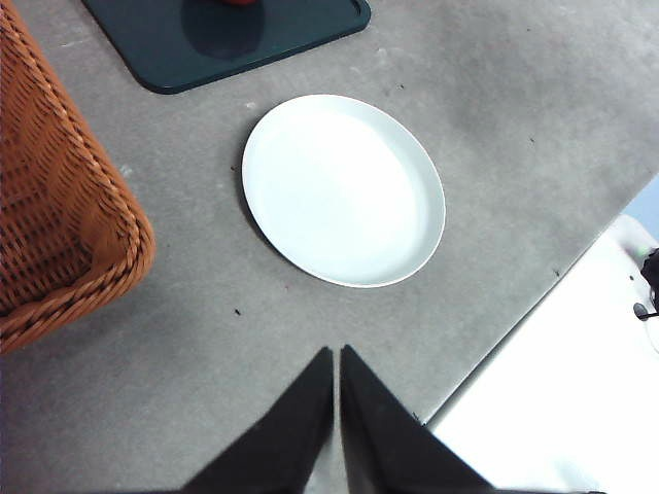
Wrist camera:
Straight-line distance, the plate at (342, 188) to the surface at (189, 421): 22 centimeters.
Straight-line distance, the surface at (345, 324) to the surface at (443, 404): 10 centimeters.
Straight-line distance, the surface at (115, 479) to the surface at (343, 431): 24 centimeters.
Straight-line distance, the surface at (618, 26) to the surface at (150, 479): 85 centimeters.
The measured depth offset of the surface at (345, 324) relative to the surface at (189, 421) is 6 centimeters.
